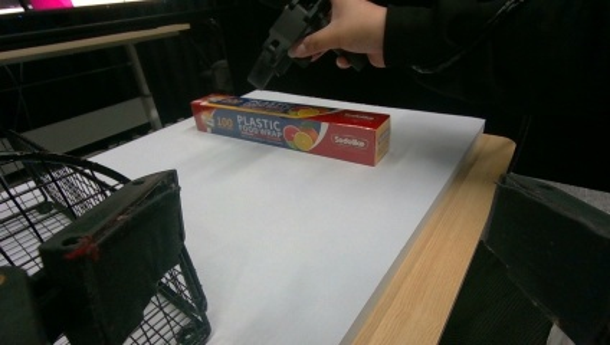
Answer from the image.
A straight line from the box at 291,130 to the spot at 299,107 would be 4.2 centimetres long.
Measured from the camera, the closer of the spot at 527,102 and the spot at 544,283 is the spot at 544,283.
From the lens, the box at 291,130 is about 44.3 centimetres away.
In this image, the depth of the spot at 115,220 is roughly 6.3 centimetres.
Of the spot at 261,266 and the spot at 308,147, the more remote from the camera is the spot at 308,147.
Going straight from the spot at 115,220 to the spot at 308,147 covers 38.3 centimetres.
